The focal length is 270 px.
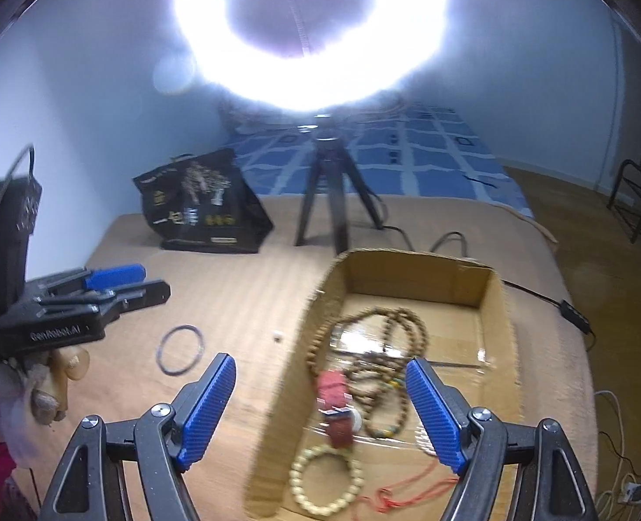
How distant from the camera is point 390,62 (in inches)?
6.96

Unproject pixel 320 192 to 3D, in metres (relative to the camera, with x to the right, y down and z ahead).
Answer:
(0.000, -0.140, 0.542)

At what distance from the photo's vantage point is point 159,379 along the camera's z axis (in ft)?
0.854

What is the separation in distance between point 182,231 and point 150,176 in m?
0.119

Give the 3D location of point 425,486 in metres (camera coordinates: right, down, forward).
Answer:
(0.085, 0.175, 0.144)

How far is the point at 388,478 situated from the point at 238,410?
0.513 feet

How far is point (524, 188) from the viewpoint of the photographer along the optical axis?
3.588ft

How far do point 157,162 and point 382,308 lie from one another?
846mm

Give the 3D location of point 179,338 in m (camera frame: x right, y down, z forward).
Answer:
(-0.182, 0.097, 0.304)

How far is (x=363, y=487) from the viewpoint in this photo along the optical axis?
15.4 centimetres

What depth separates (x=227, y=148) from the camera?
0.323m

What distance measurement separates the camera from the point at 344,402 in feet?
0.545

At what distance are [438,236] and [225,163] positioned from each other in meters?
0.320

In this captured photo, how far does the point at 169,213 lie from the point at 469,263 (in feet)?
1.518

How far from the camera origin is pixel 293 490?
15.9 cm

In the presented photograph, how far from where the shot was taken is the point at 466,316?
0.259m

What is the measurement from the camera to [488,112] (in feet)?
3.691

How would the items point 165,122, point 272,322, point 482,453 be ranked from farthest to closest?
point 165,122 → point 272,322 → point 482,453

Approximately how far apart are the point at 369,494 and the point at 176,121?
3.550ft

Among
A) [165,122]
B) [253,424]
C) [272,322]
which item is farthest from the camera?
[165,122]

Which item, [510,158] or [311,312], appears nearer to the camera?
[311,312]

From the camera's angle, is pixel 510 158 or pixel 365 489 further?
pixel 510 158

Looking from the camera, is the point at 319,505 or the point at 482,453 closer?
the point at 482,453
